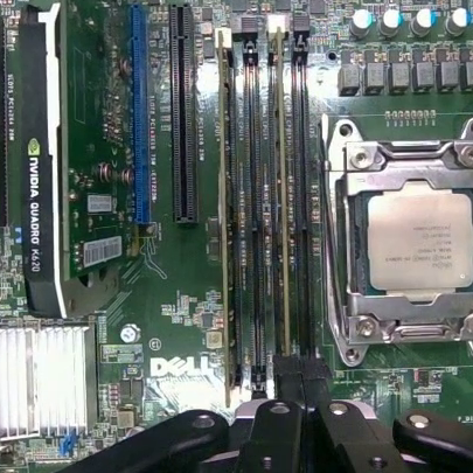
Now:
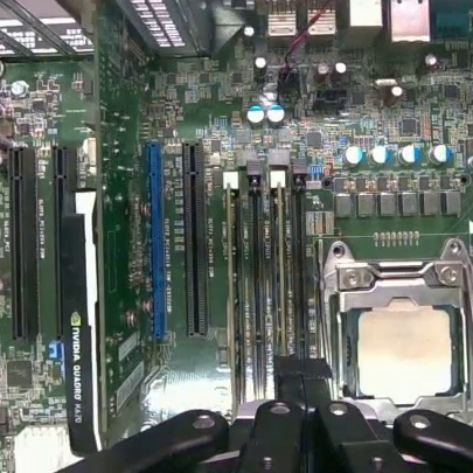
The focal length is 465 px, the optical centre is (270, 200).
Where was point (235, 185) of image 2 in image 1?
[228, 44]
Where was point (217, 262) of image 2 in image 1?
[208, 144]
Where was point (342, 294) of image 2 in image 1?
[350, 176]
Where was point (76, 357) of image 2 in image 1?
[34, 193]
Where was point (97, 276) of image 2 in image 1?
[60, 96]
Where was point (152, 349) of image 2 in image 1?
[133, 235]
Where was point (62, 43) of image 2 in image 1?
out of view
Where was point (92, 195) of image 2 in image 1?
[56, 6]
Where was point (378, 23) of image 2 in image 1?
out of view
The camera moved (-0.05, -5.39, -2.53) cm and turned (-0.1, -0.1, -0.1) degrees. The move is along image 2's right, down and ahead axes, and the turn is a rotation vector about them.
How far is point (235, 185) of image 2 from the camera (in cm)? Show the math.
In image 1: (228, 44)
Lens distortion: small
Without the rotation = (228, 44) rotated by (0.1, 0.1, 0.1) degrees = (229, 43)
Parallax in y = 43 - 185 = -142 px
Pixels from centre = 43 - 200 = -157 px
Depth = (focal length × move down - pixels from centre × move ahead) / parallax = (465 × (-5.39) - (-157) × (-2.53)) / (-142) = (-2506.35 - 397.21) / (-142) = -2903.56 / (-142) = 20.4 cm
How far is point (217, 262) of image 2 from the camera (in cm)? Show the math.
In image 1: (208, 144)
Lens distortion: small
Without the rotation = (208, 144) rotated by (0.1, 0.1, 0.1) degrees = (209, 143)
Parallax in y = 143 - 262 = -119 px
Pixels from centre = 143 - 200 = -57 px
Depth = (focal length × move down - pixels from centre × move ahead) / parallax = (465 × (-5.39) - (-57) × (-2.53)) / (-119) = (-2506.35 - 144.21) / (-119) = -2650.56 / (-119) = 22.3 cm
